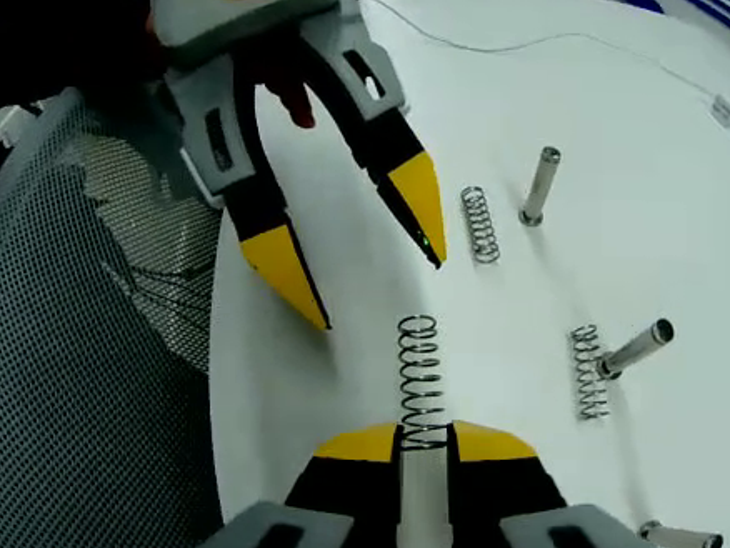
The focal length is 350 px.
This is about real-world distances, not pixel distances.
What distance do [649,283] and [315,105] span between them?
32.8cm

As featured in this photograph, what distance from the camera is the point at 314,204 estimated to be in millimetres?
249

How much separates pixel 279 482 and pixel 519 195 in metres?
0.238

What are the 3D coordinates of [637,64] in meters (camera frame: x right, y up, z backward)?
(0.377, 0.306, -0.322)

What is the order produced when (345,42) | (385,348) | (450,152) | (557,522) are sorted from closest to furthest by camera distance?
(557,522)
(345,42)
(385,348)
(450,152)

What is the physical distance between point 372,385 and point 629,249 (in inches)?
7.53

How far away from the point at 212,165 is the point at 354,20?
0.282ft

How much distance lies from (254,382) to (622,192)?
0.959 feet

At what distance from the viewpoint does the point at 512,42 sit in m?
0.358

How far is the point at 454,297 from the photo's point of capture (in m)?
0.197

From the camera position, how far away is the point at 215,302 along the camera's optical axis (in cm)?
22.1

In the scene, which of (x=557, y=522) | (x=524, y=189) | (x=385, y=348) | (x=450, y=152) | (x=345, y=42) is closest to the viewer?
(x=557, y=522)

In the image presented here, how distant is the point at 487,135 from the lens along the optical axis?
0.263 metres

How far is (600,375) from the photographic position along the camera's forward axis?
15.6 centimetres

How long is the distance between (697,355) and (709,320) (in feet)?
0.105

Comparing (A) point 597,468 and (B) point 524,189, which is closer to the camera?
(A) point 597,468

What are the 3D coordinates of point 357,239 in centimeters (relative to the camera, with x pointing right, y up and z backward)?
(-0.5, 2.3, -22.8)

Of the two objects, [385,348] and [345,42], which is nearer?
[345,42]

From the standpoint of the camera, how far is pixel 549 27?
1.271ft

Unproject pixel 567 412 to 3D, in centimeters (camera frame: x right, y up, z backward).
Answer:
(10.3, -7.5, -15.2)

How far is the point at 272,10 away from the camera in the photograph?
0.348 feet

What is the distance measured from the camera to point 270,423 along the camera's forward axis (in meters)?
0.177
